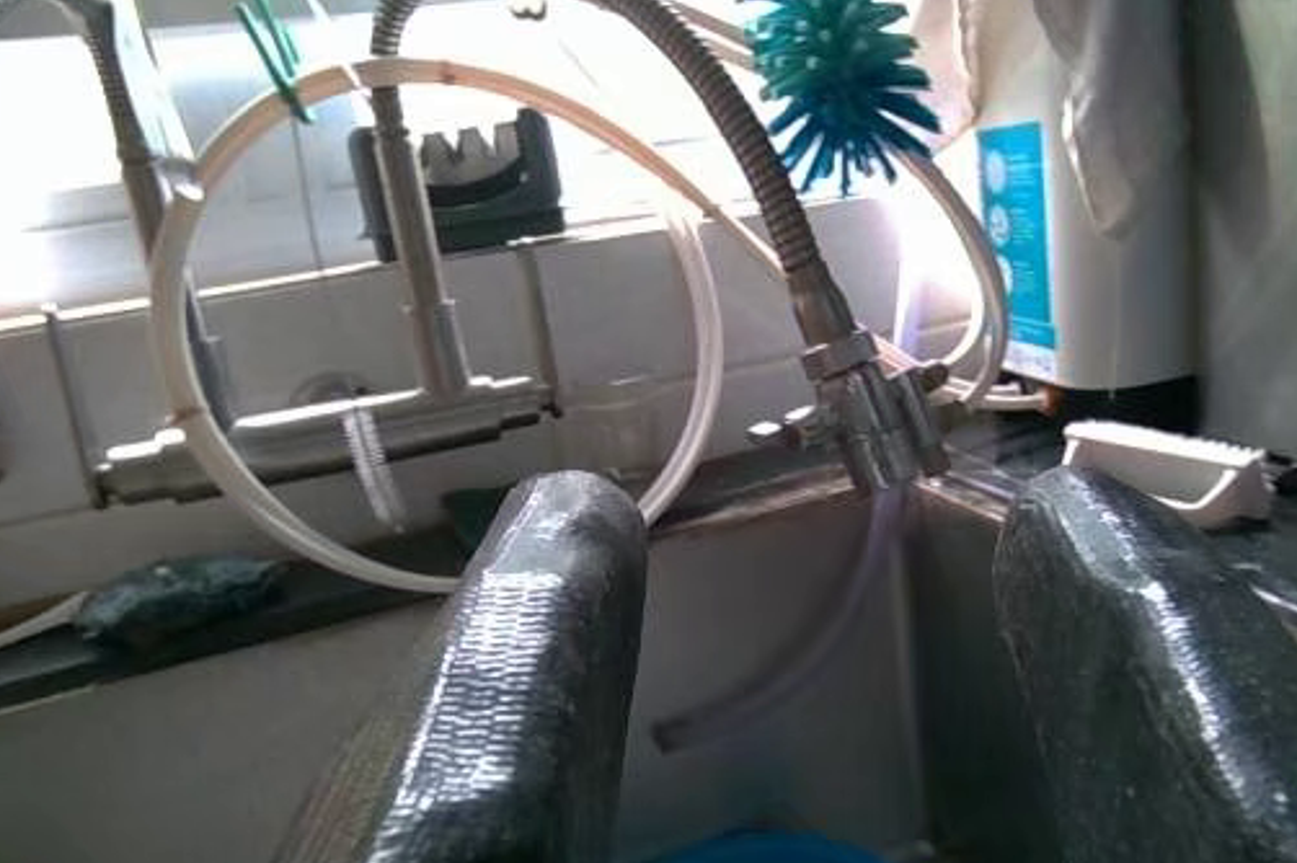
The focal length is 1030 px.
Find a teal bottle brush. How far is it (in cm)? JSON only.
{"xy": [833, 60], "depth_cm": 33.4}
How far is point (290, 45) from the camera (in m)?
0.391
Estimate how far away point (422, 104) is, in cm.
45.8
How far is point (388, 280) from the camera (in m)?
0.455
